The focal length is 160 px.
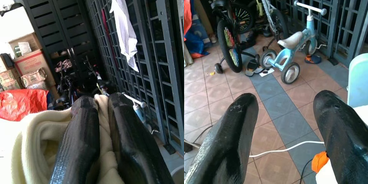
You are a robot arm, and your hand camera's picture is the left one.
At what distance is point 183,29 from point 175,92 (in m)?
0.359

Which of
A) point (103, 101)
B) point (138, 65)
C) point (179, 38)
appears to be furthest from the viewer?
point (138, 65)

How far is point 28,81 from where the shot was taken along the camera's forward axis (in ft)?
6.611

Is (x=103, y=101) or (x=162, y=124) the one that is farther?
(x=162, y=124)

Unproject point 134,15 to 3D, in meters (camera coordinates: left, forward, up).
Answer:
(-0.279, 1.020, 0.504)

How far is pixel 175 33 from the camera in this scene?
89.5cm

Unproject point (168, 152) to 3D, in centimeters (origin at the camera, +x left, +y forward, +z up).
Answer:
(-57.6, 118.2, -45.5)

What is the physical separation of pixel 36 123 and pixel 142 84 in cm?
136.3

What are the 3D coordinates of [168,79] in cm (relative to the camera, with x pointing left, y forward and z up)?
(-50.2, 102.1, 7.9)

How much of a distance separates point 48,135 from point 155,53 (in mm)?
1025

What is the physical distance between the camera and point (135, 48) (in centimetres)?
110.6

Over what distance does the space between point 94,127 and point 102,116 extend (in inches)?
0.74

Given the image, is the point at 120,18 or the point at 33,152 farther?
the point at 120,18

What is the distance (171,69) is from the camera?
2.971 feet

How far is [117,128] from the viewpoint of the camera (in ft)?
0.229

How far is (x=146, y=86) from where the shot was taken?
50.45 inches

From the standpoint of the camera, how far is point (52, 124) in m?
0.077

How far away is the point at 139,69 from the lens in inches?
50.39

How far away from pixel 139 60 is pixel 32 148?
1.219 meters

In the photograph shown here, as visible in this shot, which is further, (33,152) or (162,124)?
(162,124)

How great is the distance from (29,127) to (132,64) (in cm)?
127.3

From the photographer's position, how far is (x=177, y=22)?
0.874m

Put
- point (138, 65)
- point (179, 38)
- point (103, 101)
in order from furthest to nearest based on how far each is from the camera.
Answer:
point (138, 65) > point (179, 38) > point (103, 101)
